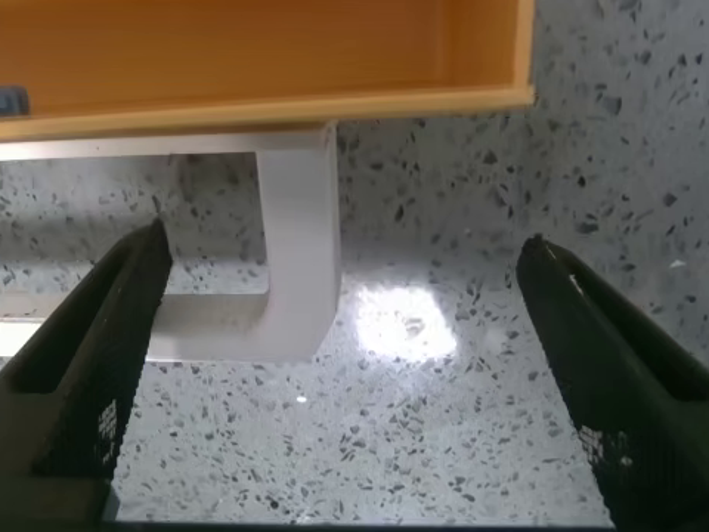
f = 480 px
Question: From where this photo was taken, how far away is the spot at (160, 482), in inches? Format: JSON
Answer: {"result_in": 6.9}

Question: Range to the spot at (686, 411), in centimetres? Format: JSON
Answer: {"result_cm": 7.6}

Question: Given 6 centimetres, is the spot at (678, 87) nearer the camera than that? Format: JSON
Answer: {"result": false}

